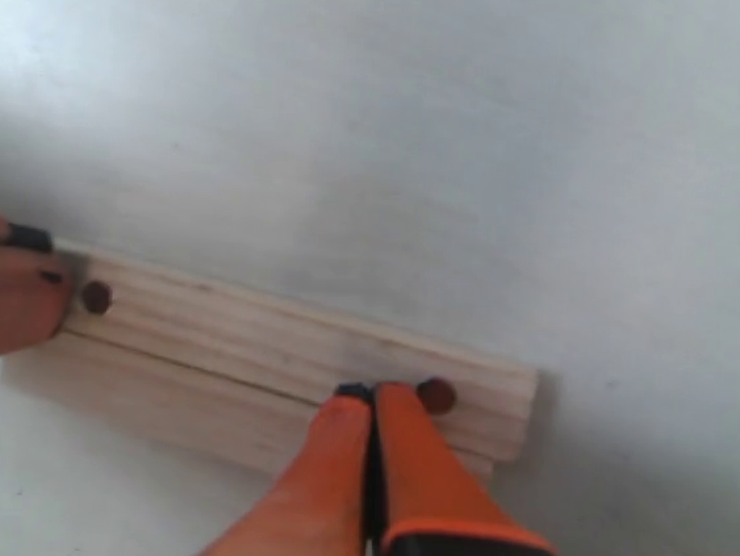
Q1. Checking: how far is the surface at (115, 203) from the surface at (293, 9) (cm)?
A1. They're about 5.4cm apart.

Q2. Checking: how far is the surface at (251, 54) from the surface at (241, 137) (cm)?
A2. They're about 1.6cm apart.

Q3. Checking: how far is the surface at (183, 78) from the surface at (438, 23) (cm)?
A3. They're about 5.1cm apart.

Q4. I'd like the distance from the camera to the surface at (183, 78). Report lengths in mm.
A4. 128mm, roughly.

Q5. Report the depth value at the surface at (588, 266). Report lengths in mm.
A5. Maybe 114mm.

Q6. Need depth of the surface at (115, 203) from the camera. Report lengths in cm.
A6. It's about 13.6cm away.

